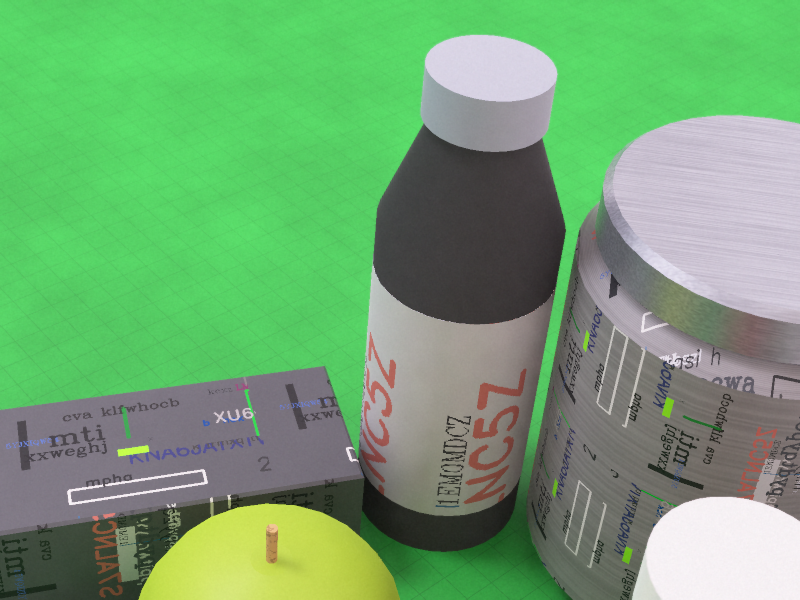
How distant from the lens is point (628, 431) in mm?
312

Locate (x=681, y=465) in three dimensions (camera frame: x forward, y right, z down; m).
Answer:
(0.307, 0.065, 0.038)

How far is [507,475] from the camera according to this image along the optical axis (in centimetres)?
36.3

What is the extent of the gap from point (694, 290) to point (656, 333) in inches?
0.64

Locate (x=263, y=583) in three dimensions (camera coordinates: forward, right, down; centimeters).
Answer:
(28.7, -2.9, 6.1)

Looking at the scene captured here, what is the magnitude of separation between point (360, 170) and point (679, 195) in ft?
0.735

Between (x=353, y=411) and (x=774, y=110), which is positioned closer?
(x=353, y=411)

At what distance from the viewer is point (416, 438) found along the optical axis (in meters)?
0.347

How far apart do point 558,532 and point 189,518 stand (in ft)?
0.314

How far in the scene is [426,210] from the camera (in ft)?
1.017

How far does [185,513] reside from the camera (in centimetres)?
33.5

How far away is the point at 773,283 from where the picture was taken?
0.936ft

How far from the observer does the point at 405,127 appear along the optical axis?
0.543 m

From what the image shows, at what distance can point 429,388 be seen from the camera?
0.335 m

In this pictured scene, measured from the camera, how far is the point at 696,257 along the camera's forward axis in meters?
0.291

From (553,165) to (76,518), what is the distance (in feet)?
0.878

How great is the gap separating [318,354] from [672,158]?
153mm

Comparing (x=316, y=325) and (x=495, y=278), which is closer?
(x=495, y=278)

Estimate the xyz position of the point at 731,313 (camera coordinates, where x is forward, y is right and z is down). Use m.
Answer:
(0.282, 0.070, 0.003)

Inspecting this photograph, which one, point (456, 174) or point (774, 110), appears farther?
point (774, 110)

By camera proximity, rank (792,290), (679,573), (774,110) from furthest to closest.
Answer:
1. (774,110)
2. (792,290)
3. (679,573)

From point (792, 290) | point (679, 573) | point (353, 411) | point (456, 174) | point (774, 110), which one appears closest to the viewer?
point (679, 573)

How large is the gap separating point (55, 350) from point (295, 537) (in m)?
0.158
